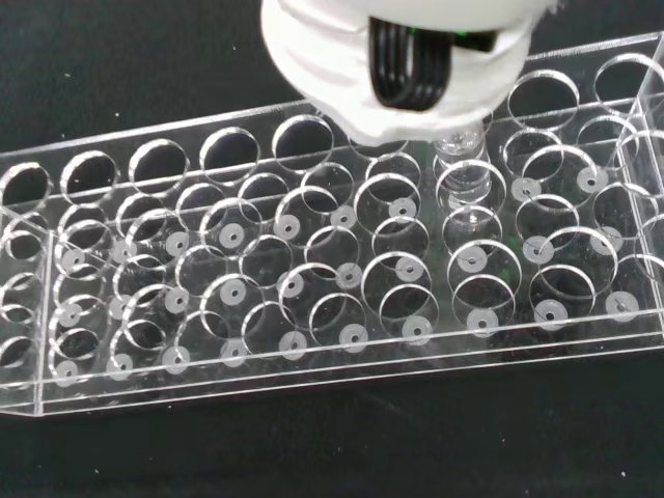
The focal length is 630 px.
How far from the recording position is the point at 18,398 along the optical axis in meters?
0.249

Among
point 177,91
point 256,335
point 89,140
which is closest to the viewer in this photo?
point 89,140

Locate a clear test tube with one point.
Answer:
[463,164]

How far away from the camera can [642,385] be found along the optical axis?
22.1 centimetres

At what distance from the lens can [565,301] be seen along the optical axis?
0.231 m

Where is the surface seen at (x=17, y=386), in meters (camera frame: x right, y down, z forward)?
(-0.122, 0.052, 0.245)

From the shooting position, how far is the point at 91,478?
0.808 feet

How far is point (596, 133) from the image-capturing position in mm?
246

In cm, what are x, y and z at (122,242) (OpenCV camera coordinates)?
(-9.0, -0.3, 27.1)

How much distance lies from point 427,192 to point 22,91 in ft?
0.679

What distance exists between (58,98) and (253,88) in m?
0.098

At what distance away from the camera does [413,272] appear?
0.802ft

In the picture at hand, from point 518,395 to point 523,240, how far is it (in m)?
0.058

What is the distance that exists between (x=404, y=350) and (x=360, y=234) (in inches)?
1.93

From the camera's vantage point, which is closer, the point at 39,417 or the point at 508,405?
the point at 508,405

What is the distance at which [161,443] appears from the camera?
0.805 ft

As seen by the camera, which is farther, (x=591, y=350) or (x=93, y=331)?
(x=93, y=331)

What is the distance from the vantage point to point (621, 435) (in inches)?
8.56
